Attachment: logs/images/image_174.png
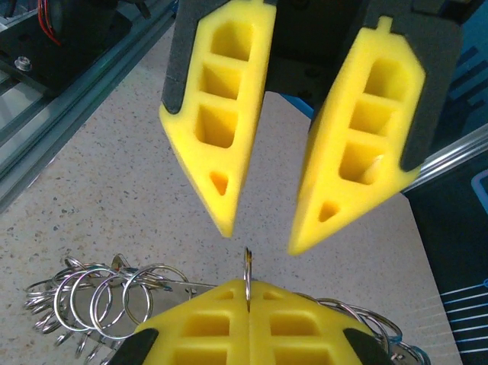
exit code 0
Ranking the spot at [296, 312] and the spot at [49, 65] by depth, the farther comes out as the spot at [49, 65].
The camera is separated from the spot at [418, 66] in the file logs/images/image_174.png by 8 centimetres.
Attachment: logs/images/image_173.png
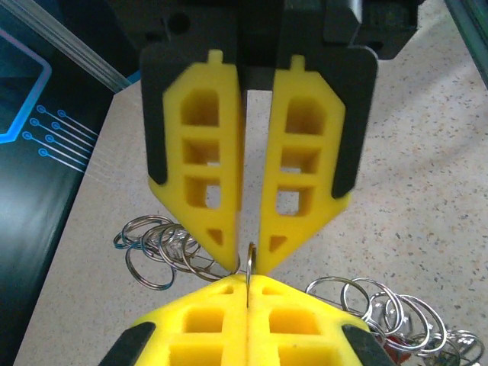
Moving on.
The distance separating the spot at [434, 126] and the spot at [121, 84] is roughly 76 centimetres.
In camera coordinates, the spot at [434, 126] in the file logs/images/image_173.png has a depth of 28 centimetres.
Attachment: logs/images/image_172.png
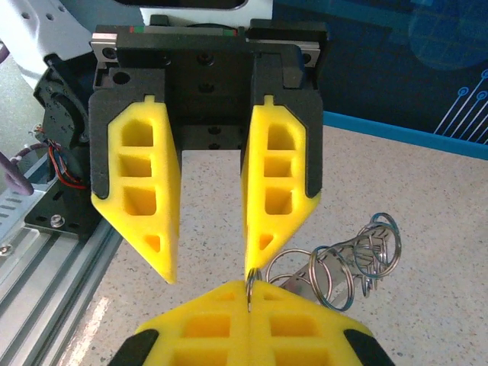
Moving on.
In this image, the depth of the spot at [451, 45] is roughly 52 centimetres.
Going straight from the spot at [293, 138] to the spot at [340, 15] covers 51 centimetres.
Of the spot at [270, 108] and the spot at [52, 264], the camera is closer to the spot at [270, 108].
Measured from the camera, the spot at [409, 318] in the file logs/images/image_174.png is 49 centimetres away.
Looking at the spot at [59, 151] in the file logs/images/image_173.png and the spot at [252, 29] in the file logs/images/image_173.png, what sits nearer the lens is the spot at [252, 29] in the file logs/images/image_173.png.
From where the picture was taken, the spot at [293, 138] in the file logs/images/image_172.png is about 11 centimetres away.
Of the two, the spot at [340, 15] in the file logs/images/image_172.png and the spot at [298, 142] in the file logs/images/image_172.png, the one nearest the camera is the spot at [298, 142] in the file logs/images/image_172.png.
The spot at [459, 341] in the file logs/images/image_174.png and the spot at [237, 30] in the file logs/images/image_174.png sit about 72 centimetres from each other.
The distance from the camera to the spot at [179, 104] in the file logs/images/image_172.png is 13 centimetres.
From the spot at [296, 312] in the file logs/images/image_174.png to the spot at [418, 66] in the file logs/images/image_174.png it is 7 centimetres.
